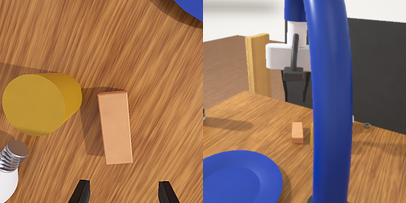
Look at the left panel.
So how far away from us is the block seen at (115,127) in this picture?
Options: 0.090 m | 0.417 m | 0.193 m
0.193 m
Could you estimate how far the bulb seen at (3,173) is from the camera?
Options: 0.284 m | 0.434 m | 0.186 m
0.186 m
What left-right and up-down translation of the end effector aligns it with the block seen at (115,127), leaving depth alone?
0.010 m to the left, 0.009 m up
